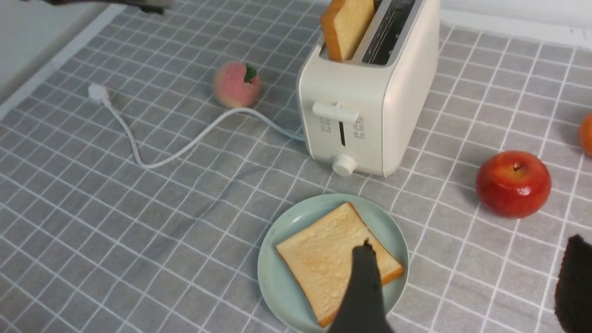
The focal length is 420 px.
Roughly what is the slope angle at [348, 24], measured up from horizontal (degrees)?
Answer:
89°
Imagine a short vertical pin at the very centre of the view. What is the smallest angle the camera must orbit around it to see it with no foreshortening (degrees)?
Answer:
52°
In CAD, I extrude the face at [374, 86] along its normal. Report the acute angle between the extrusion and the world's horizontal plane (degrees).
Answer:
78°
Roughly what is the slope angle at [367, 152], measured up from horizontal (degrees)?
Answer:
87°
